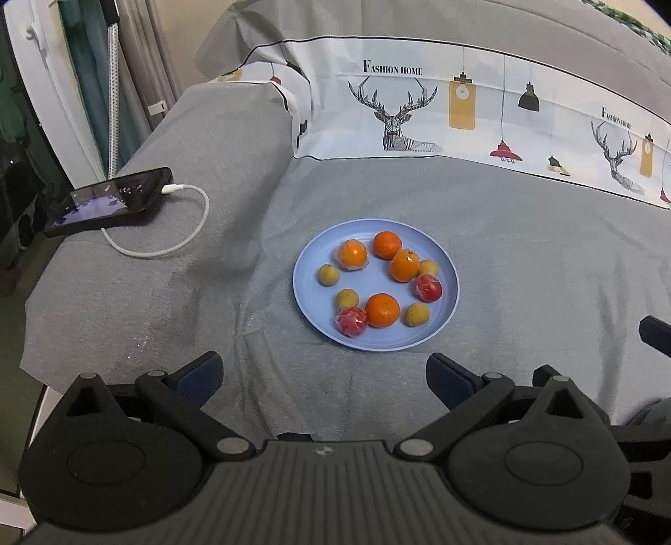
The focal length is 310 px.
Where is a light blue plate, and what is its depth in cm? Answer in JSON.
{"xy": [315, 299], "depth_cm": 36.5}
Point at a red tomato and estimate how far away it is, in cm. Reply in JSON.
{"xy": [427, 286], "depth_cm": 34.8}
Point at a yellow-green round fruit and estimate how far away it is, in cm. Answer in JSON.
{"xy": [418, 313], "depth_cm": 33.2}
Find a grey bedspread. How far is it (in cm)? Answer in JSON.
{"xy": [562, 267], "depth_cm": 37.7}
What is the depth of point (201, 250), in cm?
26.6
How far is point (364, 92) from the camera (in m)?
0.580
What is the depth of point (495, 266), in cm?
38.9
